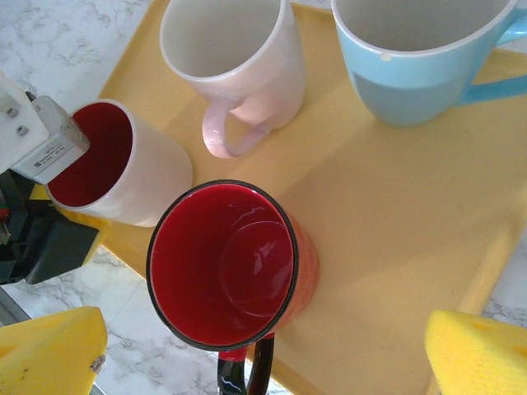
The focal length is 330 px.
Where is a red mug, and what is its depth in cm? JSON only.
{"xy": [223, 263], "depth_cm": 25.1}
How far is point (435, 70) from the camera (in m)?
0.149
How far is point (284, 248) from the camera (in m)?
0.240
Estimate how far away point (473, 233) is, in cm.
20.7
